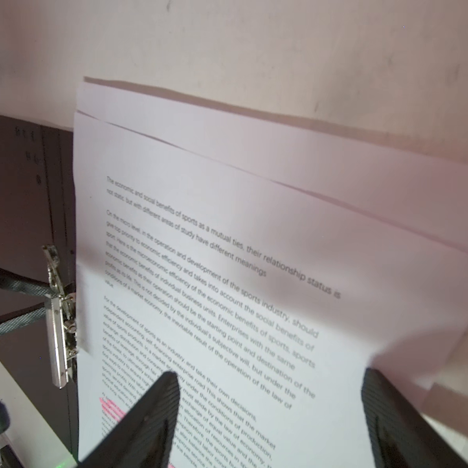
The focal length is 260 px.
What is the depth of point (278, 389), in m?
0.12
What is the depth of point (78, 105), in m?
0.16
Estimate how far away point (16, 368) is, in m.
0.34
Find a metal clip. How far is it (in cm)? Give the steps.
Pixel: (59, 305)
Edge pixels: (58, 255), (64, 386)
Span in the image = √((64 − 58)² + (386 − 255)²) = 131 px
Physical span ≈ 10.1 cm
Depth = focal length × physical span ÷ span in the image = 260 × 10.1 ÷ 131 = 20.0 cm
